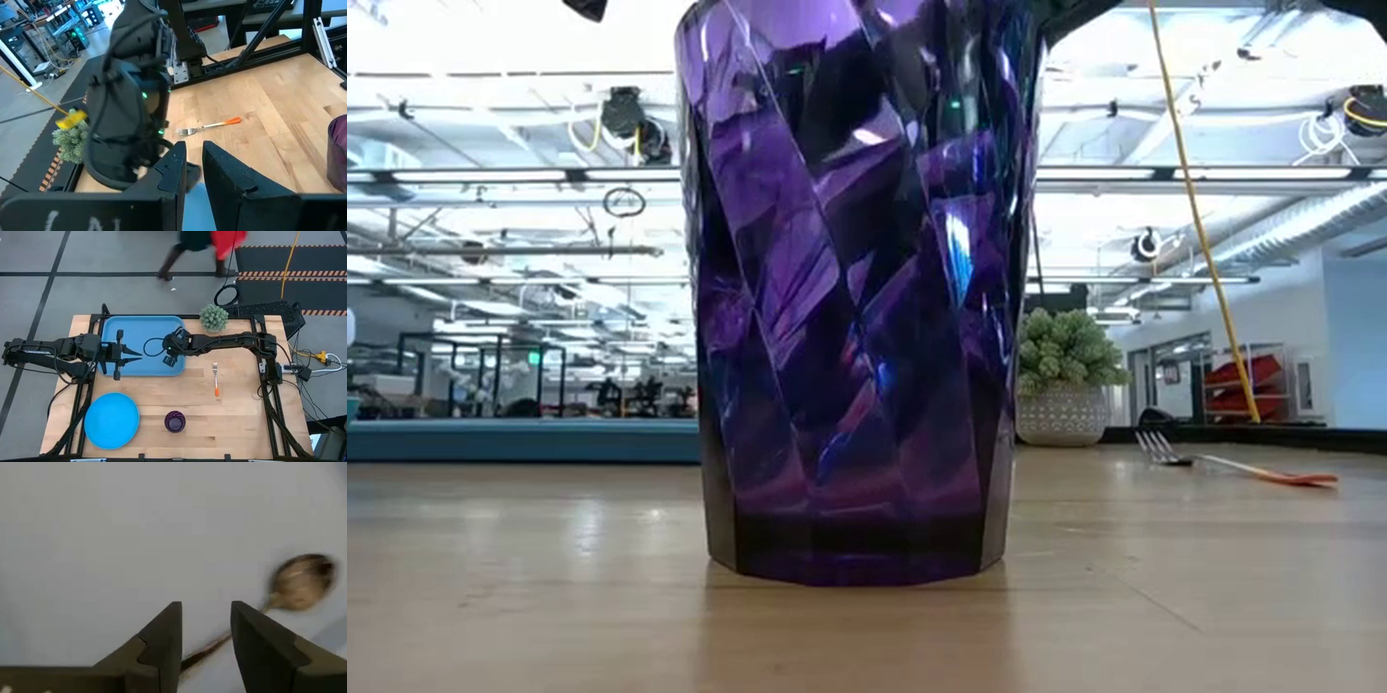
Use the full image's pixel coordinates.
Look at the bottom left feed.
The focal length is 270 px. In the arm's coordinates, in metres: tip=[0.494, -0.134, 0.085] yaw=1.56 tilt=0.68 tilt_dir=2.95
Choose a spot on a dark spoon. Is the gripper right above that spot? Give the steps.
Dark spoon: pixel (299, 581)
Going straight down, the gripper lands at: (179, 627)
Gap right in the picture ≈ 0.094 m
Gap up in the picture ≈ 0.035 m
Picture right, in the arm's axes = (cos(yaw), sin(yaw)) = (cos(1.56), sin(1.56)) = (0.011, 1.000)
Picture up, in the arm's axes = (-sin(yaw), cos(yaw)) = (-1.000, 0.011)
Move = gap right × picture right + gap up × picture up = 0.094 × (0.011, 1.000) + 0.035 × (-1.000, 0.011) = (-0.034, 0.094) m
Target = tip + move = (0.494, -0.134) + (-0.034, 0.094) = (0.460, -0.040) m
Distance to move = √((-0.034)² + 0.094²) = 0.100 m
Lined up (within 0.02 m)? 0.100 ≥ 0.02, so no
